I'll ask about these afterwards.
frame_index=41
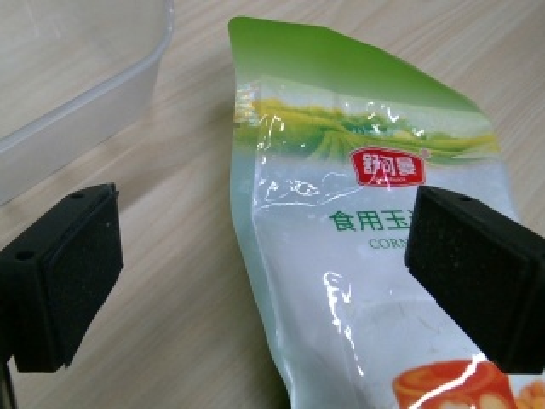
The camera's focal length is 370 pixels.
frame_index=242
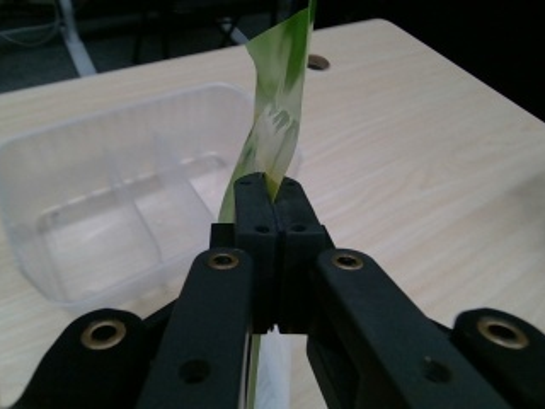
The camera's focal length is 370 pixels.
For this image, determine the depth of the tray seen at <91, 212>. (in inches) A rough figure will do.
about 14 inches
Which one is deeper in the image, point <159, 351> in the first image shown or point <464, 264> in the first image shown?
point <159, 351> in the first image shown
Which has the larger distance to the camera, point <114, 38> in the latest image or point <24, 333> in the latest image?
point <114, 38> in the latest image
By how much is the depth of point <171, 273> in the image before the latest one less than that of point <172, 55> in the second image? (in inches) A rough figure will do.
56 inches
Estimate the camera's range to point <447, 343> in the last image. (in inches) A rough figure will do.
about 2 inches
